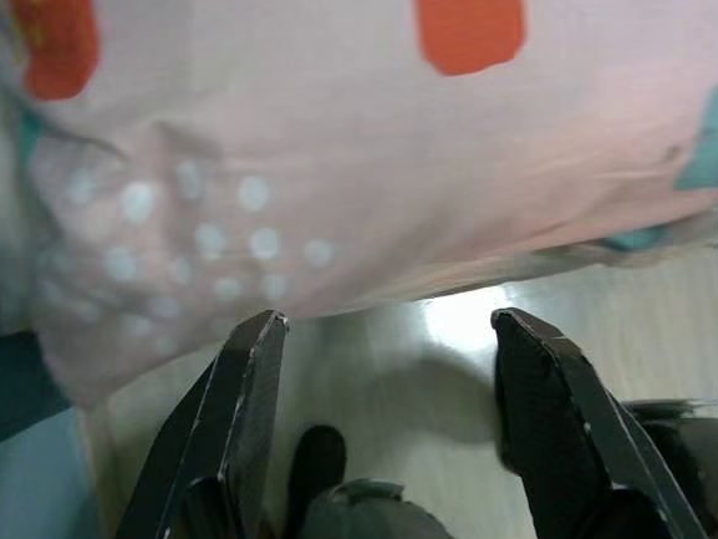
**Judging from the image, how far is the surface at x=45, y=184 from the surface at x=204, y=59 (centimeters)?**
9.4

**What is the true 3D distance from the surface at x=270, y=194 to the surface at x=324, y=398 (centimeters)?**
51.3

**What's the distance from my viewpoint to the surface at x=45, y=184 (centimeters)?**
22.2

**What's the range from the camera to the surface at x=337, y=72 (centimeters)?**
19.7

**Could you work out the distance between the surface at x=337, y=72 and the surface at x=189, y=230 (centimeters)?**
9.7

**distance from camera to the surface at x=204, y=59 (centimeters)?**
19.5

